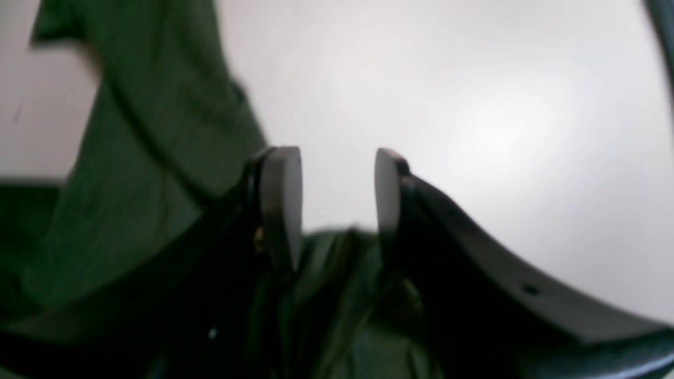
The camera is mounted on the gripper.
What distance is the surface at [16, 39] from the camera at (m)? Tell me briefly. The distance between the lens and the surface at [16, 39] is 0.193 metres.
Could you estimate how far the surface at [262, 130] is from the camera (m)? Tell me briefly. In camera coordinates, the surface at [262, 130] has a depth of 0.188 metres.
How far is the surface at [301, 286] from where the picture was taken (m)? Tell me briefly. Relative to the camera, the surface at [301, 286] sits at a depth of 0.164 metres.
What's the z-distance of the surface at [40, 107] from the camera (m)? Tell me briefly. The surface at [40, 107] has a depth from the camera of 0.186 metres.
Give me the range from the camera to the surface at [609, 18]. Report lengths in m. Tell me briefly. The estimated depth of the surface at [609, 18] from the camera is 0.211 metres.
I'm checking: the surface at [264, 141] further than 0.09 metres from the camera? Yep
